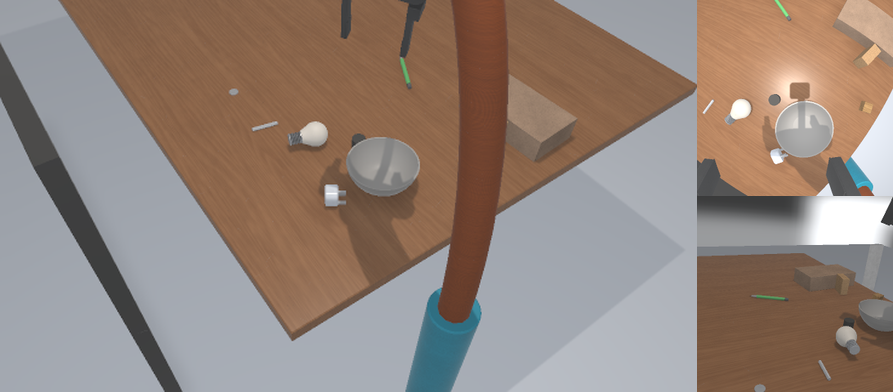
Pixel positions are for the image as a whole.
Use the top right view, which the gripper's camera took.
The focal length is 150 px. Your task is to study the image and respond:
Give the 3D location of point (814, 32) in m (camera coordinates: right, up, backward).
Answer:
(0.059, 0.187, -0.390)

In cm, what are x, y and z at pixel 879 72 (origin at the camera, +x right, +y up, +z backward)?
(26.0, 7.8, -39.6)

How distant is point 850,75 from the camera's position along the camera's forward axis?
397 millimetres

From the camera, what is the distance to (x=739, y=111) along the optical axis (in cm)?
35.0

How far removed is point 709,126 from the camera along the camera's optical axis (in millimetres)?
404

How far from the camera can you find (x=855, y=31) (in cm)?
34.4

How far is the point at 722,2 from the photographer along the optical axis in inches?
15.07

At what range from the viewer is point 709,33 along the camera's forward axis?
1.275 feet

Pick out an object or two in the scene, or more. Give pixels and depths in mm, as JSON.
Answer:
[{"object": "plug", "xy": [777, 156], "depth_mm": 373}, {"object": "bowl", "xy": [804, 129], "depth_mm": 400}, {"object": "bulb", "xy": [738, 111], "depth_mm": 349}, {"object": "pen", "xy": [780, 6], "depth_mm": 376}, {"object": "box", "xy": [867, 56], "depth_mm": 331}, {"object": "cap", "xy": [774, 99], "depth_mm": 373}]

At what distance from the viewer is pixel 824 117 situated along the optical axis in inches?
14.82

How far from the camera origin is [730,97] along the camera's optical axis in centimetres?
39.9
